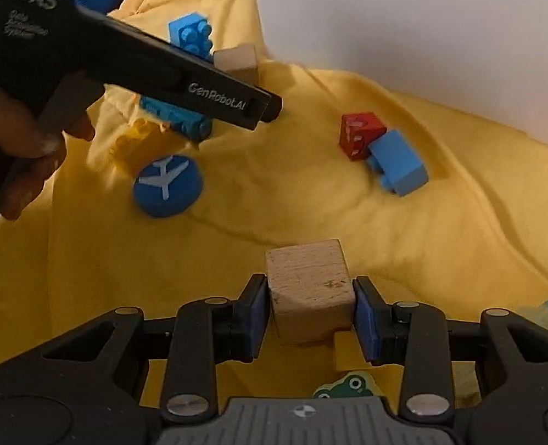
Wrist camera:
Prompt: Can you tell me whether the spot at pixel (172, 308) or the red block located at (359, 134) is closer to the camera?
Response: the spot at pixel (172, 308)

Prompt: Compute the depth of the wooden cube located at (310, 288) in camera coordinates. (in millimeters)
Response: 130mm

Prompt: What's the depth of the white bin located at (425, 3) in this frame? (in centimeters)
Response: 18.6cm

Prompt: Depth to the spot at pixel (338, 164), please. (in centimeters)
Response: 21.6cm

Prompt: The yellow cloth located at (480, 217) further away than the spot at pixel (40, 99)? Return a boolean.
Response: true

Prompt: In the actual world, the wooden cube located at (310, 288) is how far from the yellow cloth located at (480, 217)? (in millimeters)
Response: 107mm

